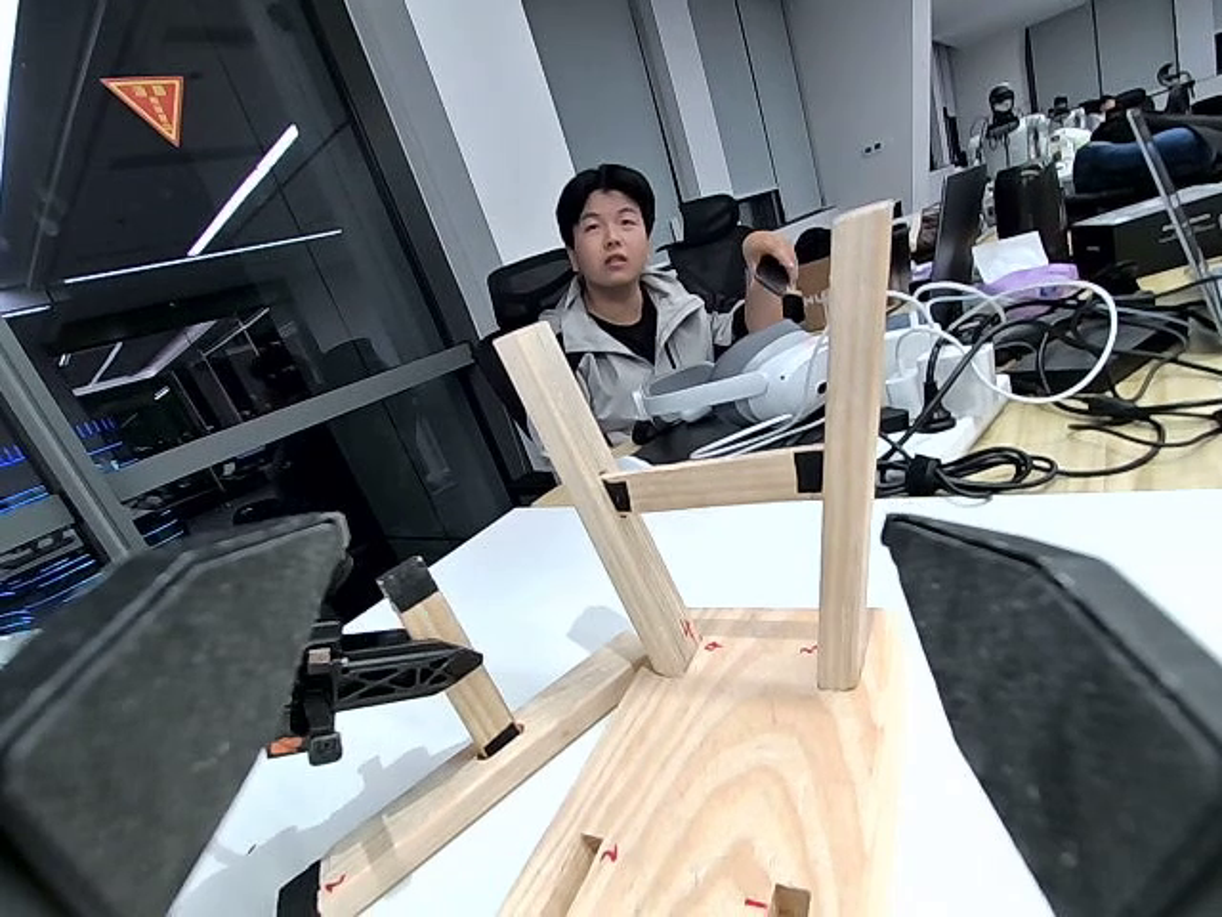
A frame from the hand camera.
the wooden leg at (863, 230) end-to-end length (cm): 21.4
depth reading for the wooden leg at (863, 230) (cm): 22.0
